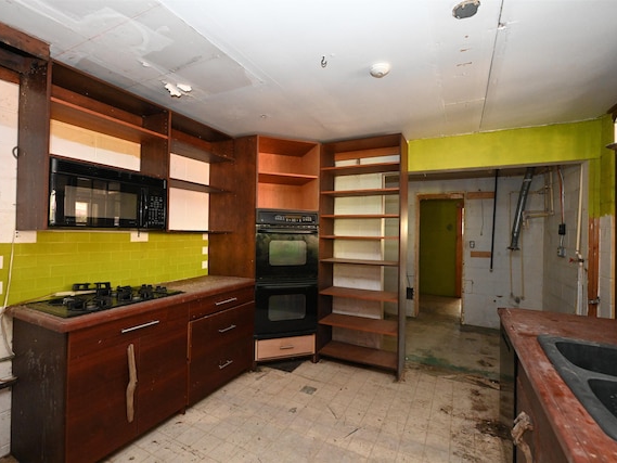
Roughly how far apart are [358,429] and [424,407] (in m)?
0.63

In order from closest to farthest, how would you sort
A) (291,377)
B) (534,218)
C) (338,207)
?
(291,377) < (338,207) < (534,218)

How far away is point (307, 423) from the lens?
209 centimetres

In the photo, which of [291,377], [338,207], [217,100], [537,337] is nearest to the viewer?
[537,337]

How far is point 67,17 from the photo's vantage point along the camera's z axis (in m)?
1.43

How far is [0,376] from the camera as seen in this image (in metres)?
1.75

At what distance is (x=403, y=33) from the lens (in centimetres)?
146

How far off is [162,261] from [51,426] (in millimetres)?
1325

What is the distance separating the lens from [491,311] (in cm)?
432

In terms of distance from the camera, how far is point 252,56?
1.69 metres

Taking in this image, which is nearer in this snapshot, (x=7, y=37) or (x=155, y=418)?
(x=7, y=37)

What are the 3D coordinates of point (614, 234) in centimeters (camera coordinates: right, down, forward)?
(241, 2, 224)

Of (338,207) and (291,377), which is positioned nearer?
(291,377)

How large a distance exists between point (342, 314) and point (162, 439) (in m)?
1.99

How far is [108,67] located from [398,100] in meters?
1.94

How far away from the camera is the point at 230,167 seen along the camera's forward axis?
304cm

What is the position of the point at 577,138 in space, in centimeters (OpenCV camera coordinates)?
(234, -81, 249)

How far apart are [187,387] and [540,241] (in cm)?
464

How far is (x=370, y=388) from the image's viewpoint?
2.57 meters

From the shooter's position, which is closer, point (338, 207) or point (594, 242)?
point (594, 242)

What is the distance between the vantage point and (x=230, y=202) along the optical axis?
3.04 metres

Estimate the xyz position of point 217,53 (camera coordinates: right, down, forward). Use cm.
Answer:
(-51, -101, 167)

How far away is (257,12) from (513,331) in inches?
77.4
